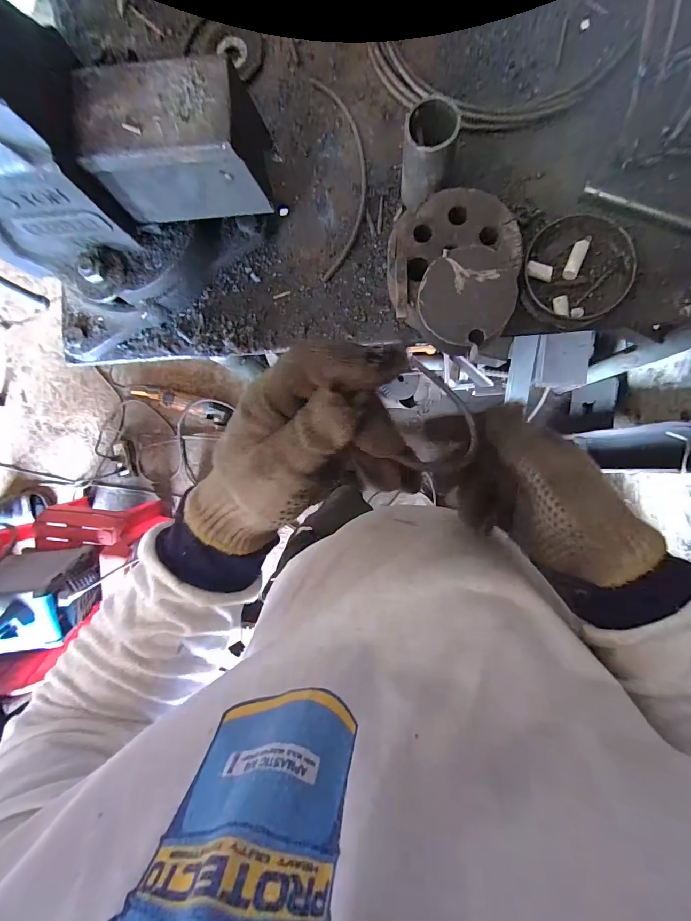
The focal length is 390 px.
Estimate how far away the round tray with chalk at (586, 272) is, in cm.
34.4
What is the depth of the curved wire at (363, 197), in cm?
37.1
